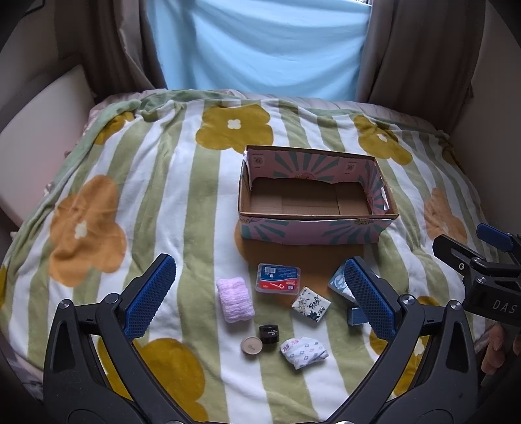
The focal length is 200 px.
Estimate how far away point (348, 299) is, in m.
0.335
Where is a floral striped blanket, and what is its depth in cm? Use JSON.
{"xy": [163, 202], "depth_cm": 44.1}
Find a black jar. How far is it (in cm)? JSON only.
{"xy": [269, 333], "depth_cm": 29.2}
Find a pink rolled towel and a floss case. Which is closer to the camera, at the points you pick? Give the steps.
Pink rolled towel: at (235, 304), depth ≈ 30.2 cm
Floss case: at (277, 277), depth ≈ 34.3 cm
Comparison: 30.2 < 34.3
Answer: pink rolled towel
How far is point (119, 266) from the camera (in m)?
0.358
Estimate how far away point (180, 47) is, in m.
0.743
